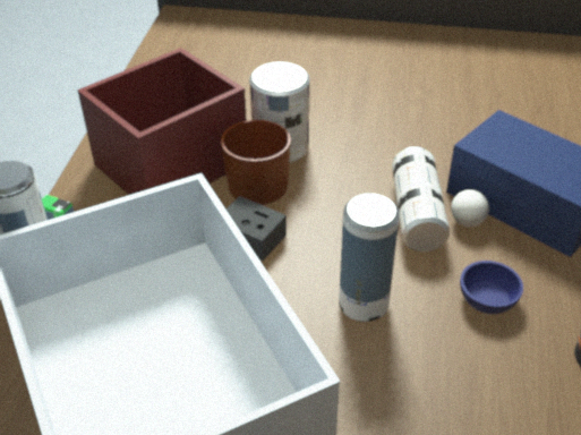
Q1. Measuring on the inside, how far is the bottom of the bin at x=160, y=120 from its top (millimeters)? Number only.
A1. 105

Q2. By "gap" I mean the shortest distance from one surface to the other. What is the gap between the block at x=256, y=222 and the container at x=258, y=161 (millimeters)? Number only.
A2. 20

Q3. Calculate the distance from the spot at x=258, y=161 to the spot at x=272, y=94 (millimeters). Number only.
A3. 91

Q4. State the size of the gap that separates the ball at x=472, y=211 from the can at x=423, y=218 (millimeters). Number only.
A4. 10

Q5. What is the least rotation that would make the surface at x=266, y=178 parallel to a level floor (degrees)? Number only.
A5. 87

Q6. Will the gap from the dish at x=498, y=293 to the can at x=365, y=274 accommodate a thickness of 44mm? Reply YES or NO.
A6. YES.

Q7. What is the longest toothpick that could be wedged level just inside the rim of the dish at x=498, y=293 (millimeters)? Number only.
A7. 59

